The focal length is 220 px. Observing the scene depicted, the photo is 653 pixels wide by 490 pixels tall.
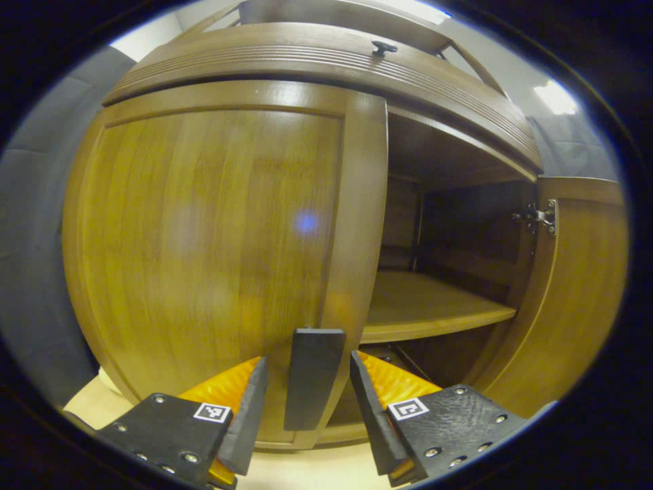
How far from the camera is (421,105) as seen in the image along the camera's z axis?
0.150 metres

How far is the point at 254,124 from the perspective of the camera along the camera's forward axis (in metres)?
0.121

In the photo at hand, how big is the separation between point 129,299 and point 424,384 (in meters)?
0.207

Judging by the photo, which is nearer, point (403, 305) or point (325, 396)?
point (325, 396)

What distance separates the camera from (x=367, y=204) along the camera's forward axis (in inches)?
5.66

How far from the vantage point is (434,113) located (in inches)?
6.11

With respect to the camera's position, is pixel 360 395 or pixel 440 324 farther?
pixel 440 324

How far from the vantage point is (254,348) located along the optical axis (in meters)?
0.140

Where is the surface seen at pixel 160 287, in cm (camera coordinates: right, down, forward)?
(-11.7, 3.4, 11.9)

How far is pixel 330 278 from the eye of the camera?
5.70 inches

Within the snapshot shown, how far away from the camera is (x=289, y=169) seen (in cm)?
13.1

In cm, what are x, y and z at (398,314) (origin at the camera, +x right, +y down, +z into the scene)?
(8.5, 8.9, 22.9)

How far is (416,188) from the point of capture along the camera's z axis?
544mm

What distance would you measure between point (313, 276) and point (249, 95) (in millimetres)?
158

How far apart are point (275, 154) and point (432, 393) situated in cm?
17.5

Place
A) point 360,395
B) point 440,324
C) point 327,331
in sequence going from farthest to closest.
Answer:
point 440,324 > point 327,331 > point 360,395

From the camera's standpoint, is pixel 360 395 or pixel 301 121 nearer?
pixel 360 395

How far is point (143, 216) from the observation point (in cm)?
11.1

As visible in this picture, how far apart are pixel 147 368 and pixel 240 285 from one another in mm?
151

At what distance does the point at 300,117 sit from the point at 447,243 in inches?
16.94

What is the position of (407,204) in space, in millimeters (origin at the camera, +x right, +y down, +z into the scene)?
(220, -123, 549)

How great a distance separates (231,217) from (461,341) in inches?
17.56

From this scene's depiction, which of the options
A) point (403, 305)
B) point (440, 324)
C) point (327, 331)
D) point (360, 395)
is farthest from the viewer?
point (403, 305)
